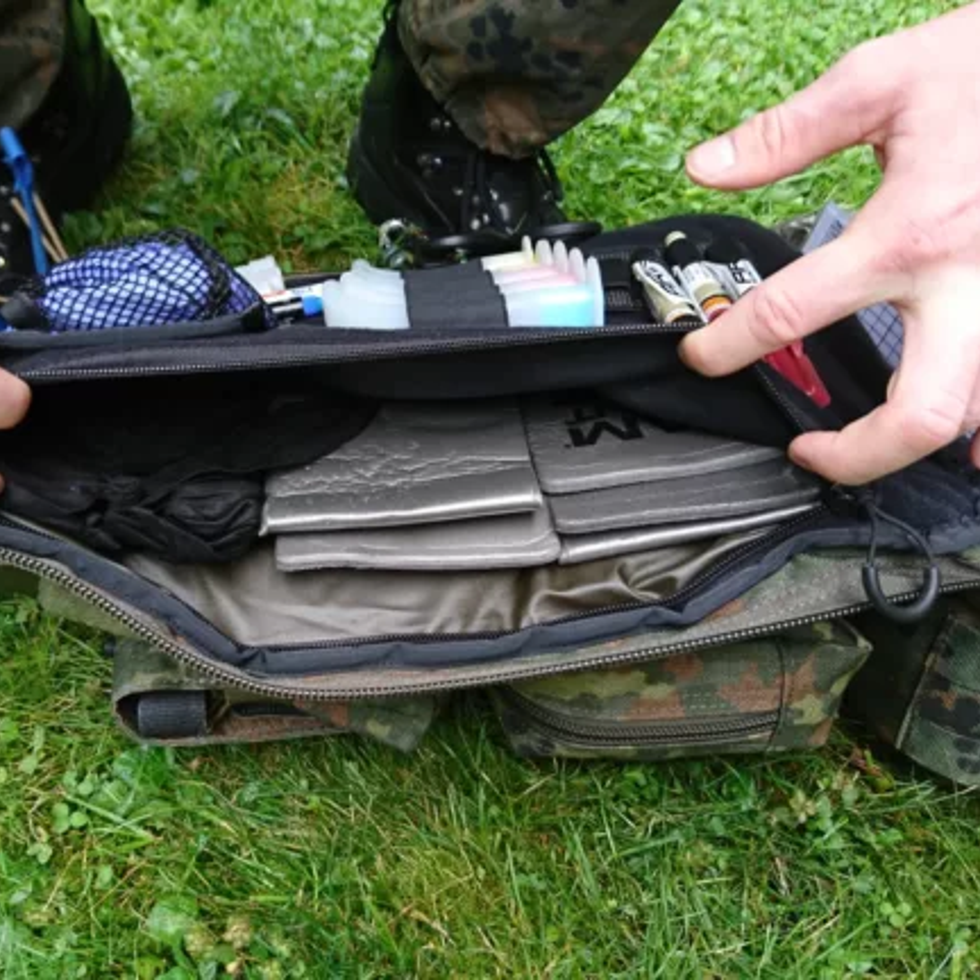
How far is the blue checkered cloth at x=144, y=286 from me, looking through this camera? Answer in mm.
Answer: Maybe 448 millimeters.
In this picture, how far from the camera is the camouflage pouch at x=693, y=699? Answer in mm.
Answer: Somewhere near 467 millimeters.
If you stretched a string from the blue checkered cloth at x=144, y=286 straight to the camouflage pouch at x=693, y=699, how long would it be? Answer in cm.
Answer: Roughly 25.6 centimeters.
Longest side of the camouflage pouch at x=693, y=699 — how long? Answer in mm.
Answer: My estimate is 138 millimeters.
